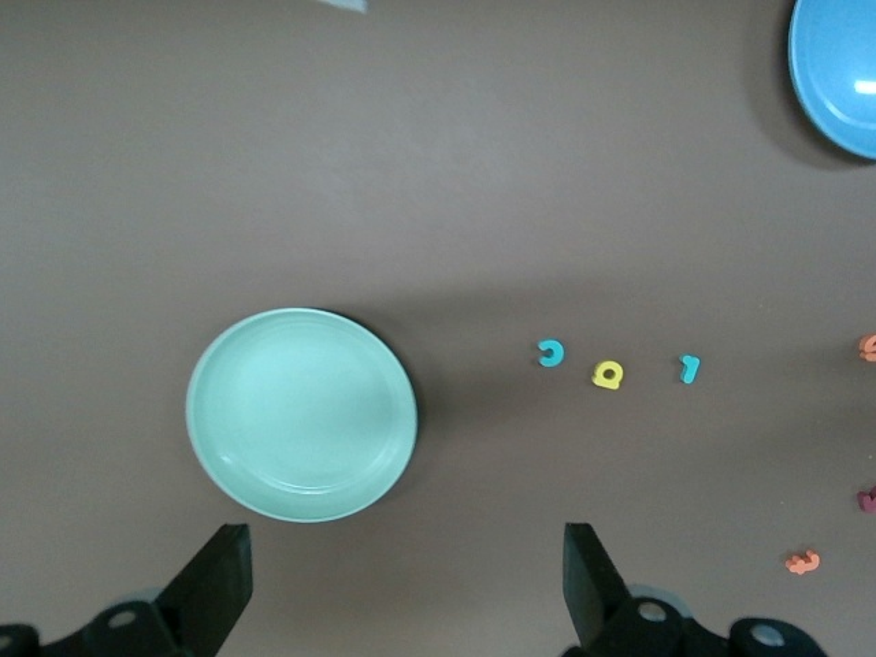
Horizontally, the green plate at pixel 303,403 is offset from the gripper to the left.
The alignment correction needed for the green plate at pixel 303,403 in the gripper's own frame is 4.6 inches to the left and 1.1 inches down.
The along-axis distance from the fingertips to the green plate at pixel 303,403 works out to 12.4 inches.
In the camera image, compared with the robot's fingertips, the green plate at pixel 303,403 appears higher.
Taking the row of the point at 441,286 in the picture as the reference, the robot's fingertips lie below it.
